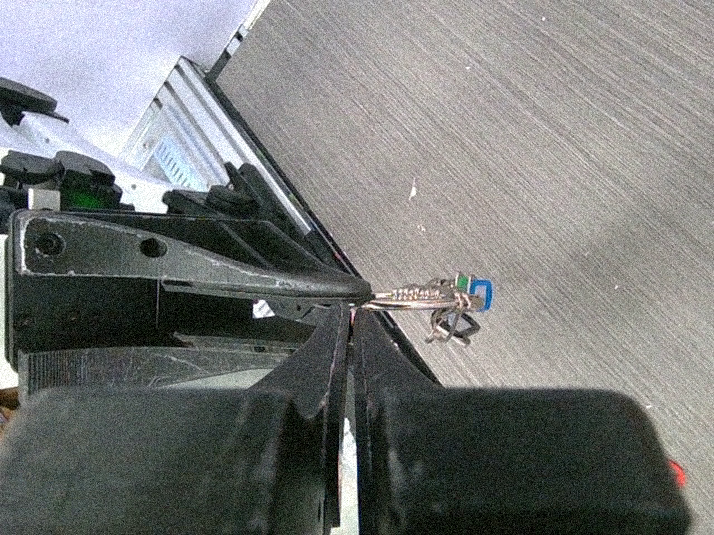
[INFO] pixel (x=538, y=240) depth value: 14.8in
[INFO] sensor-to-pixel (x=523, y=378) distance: 15.0in
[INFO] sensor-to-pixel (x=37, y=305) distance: 6.1in
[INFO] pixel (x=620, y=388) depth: 13.6in
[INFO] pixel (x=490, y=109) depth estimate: 15.8in
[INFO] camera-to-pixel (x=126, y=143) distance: 26.3in
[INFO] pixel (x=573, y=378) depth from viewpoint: 14.2in
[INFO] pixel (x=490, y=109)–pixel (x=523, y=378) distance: 9.6in
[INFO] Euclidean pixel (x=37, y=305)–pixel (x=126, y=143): 23.7in
